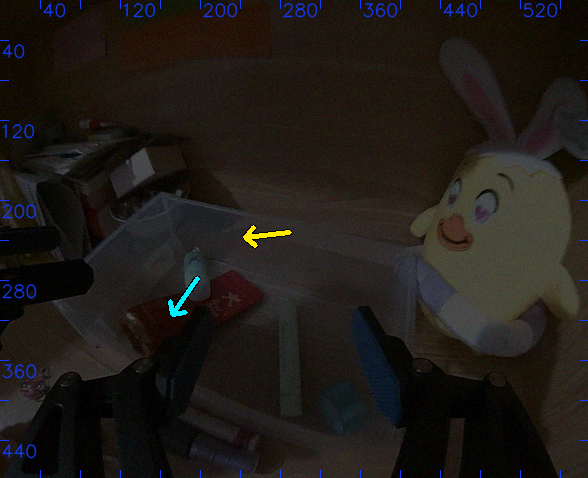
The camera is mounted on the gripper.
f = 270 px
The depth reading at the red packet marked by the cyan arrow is 213 millimeters.
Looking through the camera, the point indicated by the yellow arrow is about 260 millimeters away.
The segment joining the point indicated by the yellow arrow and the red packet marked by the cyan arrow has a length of 101 millimeters.
